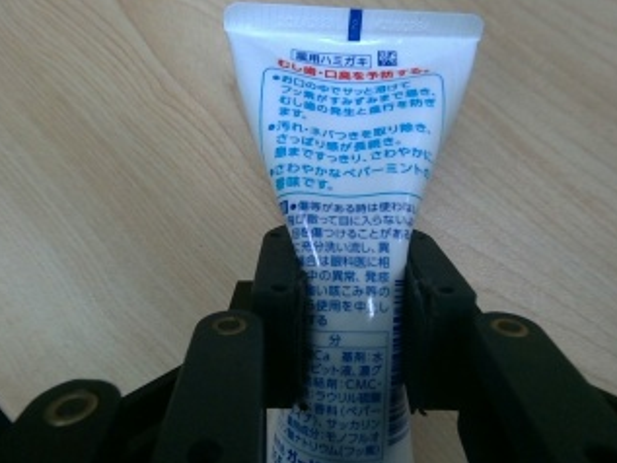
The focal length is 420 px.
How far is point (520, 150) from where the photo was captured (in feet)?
0.415

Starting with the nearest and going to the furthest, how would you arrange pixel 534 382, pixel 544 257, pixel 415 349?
pixel 534 382 → pixel 415 349 → pixel 544 257

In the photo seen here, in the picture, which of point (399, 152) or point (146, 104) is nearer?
point (399, 152)

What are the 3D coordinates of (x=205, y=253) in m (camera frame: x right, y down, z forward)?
(-0.033, 0.007, 0.135)

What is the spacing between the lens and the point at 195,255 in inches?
5.33

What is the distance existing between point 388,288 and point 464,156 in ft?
0.210

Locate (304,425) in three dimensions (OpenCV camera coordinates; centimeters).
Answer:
(-0.1, 3.8, 8.4)

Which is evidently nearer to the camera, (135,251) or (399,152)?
(399,152)

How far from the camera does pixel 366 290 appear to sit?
83 millimetres

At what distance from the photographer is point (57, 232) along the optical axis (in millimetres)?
141

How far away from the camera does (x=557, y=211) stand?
124 millimetres

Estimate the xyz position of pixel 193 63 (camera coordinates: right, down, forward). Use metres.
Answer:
(-0.038, -0.056, 0.140)

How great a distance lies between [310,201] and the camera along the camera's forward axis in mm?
86

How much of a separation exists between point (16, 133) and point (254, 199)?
0.087 meters

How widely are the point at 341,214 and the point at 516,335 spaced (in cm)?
3.8

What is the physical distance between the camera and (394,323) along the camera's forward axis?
0.274 feet

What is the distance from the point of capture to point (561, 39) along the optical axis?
0.127m

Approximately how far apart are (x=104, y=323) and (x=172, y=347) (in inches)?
0.95

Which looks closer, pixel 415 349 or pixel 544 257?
pixel 415 349

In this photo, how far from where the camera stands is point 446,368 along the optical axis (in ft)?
0.247

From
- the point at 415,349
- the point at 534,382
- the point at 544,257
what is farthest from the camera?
the point at 544,257

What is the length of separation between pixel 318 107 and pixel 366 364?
0.053 metres

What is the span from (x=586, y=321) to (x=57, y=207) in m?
0.170
